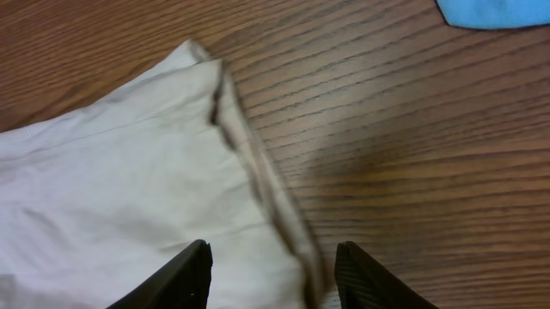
> Before approaching the light blue shirt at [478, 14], how far must I move horizontally and vertically to be lined up?
[a] right 0.124 meters, then down 0.079 meters
[b] left 0.124 meters, then up 0.079 meters
[c] right 0.124 meters, then up 0.079 meters
[d] left 0.124 meters, then down 0.079 meters
c
> Looking down the gripper's axis, how far ahead of the tips is the light blue shirt?
[a] 0.077 meters
[b] 0.117 meters
b
